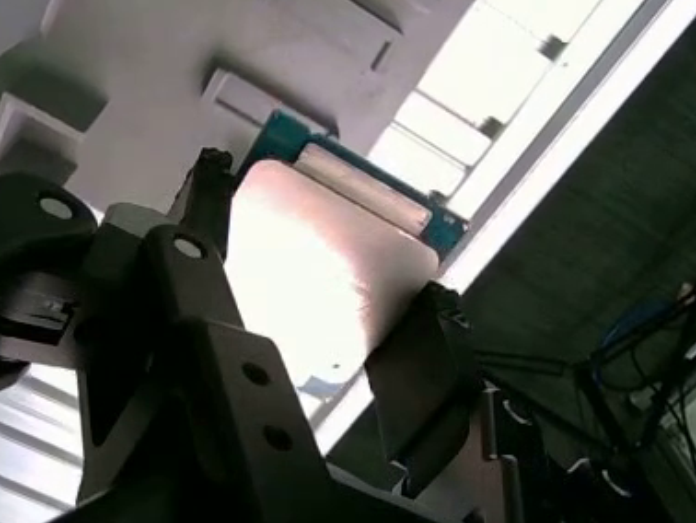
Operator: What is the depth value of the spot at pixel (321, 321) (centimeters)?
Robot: 15.1 centimeters.
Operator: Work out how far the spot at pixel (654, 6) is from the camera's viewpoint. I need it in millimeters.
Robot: 312 millimeters.
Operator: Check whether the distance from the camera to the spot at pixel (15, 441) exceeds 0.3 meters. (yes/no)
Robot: Yes.
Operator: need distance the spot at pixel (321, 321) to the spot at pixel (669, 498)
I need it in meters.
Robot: 1.075 meters.
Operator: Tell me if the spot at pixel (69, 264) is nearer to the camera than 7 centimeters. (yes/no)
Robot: No.
